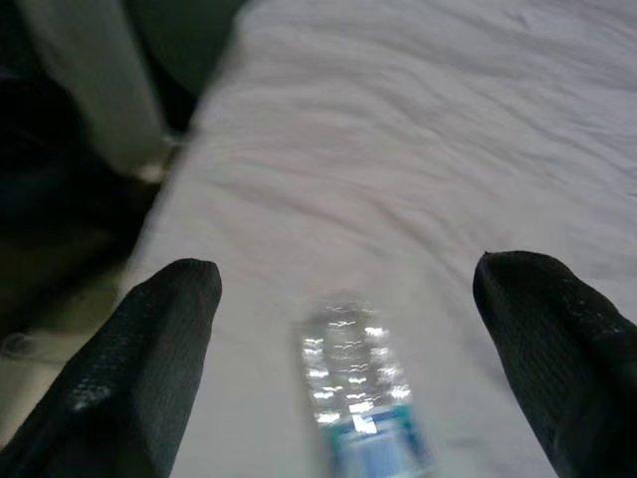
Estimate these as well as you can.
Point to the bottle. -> (363, 399)
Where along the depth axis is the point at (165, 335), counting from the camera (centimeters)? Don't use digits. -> Seven centimetres.
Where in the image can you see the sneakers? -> No sneakers in this image.
